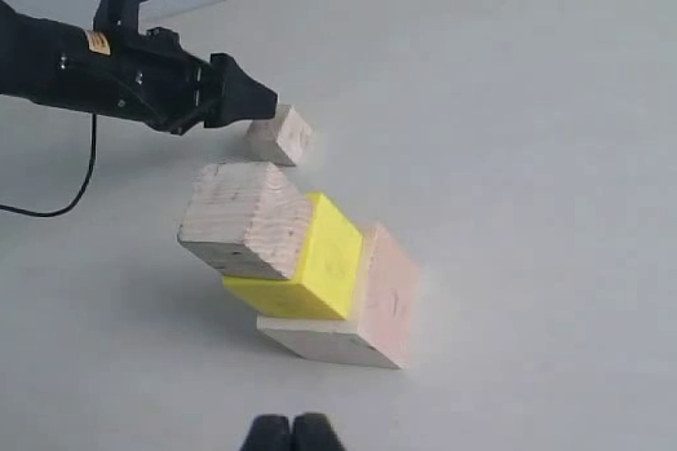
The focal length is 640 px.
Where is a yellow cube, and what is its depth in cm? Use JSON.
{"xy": [318, 291], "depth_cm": 37.0}
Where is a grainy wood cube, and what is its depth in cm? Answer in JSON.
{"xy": [247, 220], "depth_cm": 32.7}
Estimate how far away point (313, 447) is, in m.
0.101
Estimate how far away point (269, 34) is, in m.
0.683
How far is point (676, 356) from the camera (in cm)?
37.5
